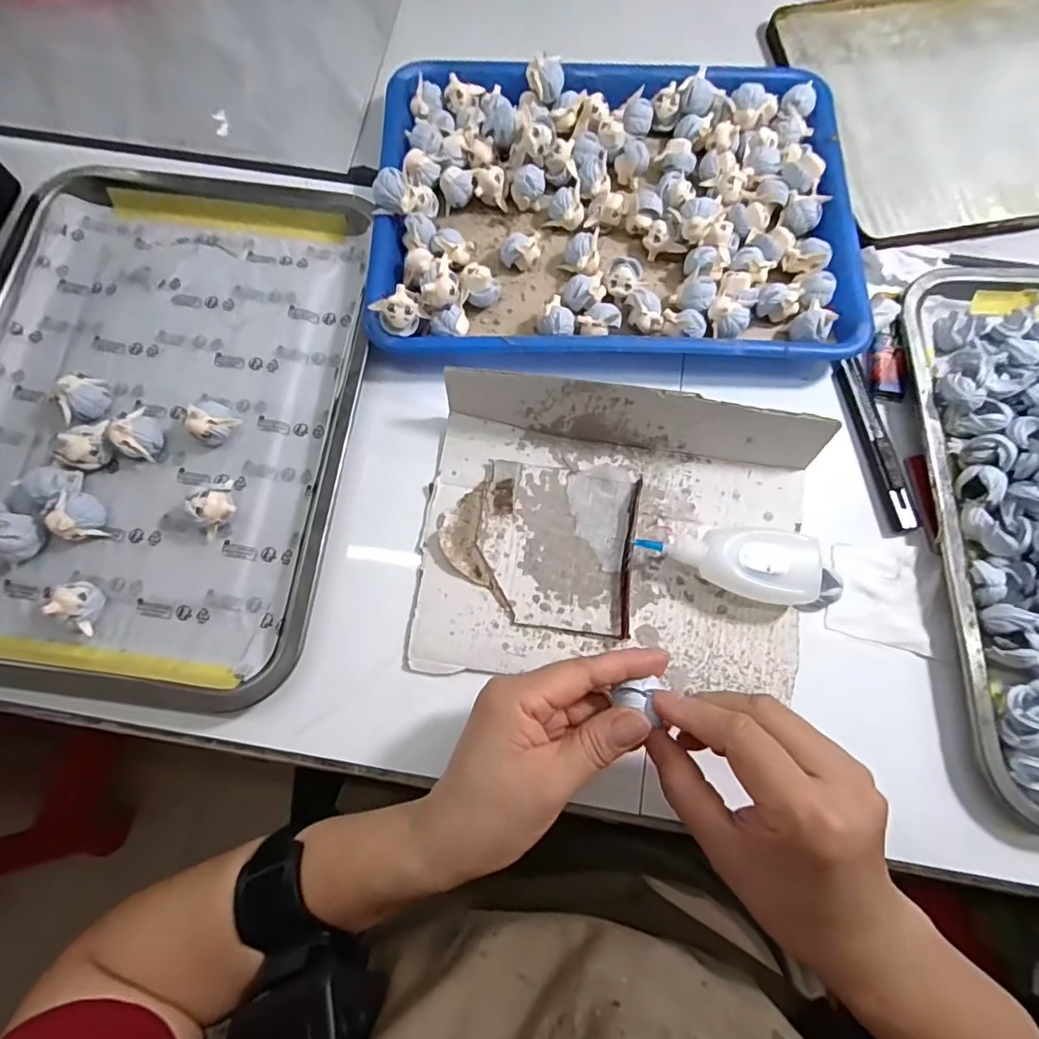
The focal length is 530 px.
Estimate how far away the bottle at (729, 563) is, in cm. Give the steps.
Opposite edges: (633, 546), (823, 564)
Actual span: about 11.3 cm
Span in pixels = sqrt((823 - 633)^2 + (564 - 546)^2) = 191 px
Distance = focal length * actual span / span in pixels = 530 * 11.3 / 191 = 31.4 cm
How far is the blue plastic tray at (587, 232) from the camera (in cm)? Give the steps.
Opposite edges: (371, 232), (861, 242)
Actual span: about 34.4 cm
Span in pixels = sqrt((861 - 371)^2 + (242 - 232)^2) = 490 px
Distance = focal length * actual span / span in pixels = 530 * 34.4 / 490 = 37.2 cm
